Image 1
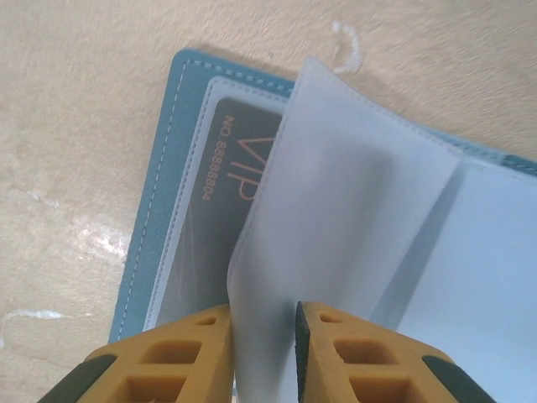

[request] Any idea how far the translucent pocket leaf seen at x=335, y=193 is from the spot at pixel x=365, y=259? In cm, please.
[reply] 2.3
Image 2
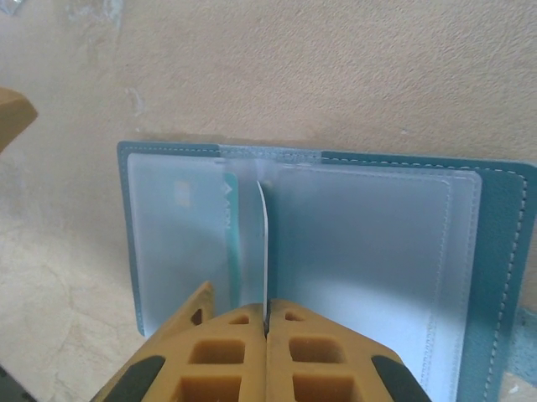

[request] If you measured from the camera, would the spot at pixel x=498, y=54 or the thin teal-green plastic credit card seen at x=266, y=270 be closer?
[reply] spot at pixel x=498, y=54
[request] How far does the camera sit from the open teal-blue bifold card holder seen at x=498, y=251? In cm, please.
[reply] 8.9
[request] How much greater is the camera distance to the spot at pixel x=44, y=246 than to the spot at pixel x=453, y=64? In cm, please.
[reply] 13.1
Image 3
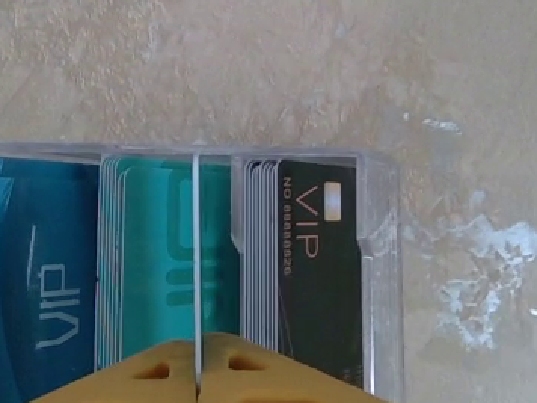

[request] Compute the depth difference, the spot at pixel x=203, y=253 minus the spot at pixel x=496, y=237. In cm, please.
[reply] -4.5
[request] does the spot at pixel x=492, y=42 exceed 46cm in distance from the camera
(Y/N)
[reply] N.
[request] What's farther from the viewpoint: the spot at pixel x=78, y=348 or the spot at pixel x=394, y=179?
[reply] spot at pixel x=394, y=179
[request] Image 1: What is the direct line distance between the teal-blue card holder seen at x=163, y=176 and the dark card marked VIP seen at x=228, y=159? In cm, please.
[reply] 2.1
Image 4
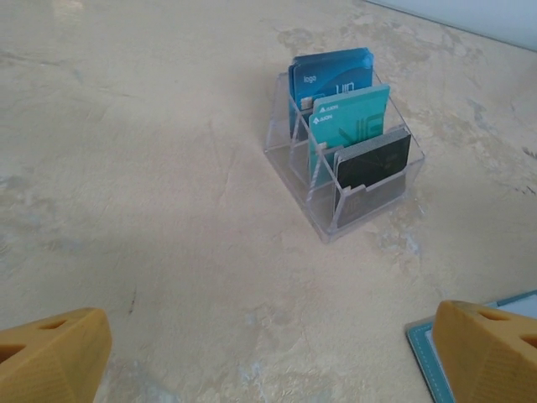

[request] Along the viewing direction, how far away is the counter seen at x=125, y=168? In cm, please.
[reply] 23.4
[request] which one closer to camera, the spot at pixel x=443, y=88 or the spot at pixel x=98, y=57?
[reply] spot at pixel x=98, y=57
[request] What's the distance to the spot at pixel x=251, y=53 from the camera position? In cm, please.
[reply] 34.6
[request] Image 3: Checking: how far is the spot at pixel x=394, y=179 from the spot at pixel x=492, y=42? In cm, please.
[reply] 5.7
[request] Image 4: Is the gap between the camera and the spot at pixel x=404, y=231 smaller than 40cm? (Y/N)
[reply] Y.
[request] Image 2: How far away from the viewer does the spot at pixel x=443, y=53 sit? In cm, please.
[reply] 9.1
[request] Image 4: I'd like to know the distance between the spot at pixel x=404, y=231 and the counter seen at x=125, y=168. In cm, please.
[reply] 23.5
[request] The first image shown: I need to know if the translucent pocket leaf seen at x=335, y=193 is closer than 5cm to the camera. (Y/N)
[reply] N.
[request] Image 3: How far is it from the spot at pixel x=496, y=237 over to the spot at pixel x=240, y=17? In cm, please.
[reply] 11.3
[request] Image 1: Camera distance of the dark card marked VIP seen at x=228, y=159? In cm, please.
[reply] 9.6
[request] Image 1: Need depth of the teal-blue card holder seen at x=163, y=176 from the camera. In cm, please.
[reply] 10.0
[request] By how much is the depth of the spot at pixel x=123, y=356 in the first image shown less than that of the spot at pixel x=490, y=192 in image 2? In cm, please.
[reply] 2.4
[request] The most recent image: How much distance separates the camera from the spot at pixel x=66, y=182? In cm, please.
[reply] 21.6
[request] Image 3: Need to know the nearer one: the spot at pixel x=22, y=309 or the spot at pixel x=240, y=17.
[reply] spot at pixel x=22, y=309
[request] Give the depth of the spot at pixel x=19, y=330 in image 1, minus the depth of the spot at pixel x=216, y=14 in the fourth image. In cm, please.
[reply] -24.9
